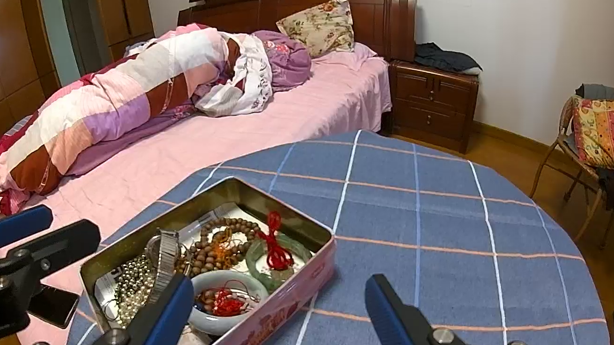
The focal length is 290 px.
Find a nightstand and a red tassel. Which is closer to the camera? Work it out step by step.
Nightstand: at (432, 102), depth: about 138.2 cm
Red tassel: at (278, 256), depth: about 26.7 cm
Comparison: 26.7 < 138.2
Answer: red tassel
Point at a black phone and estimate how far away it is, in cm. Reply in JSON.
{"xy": [53, 305], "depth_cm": 40.2}
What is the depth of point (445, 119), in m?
1.389
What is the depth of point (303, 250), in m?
0.264
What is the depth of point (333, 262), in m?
0.250
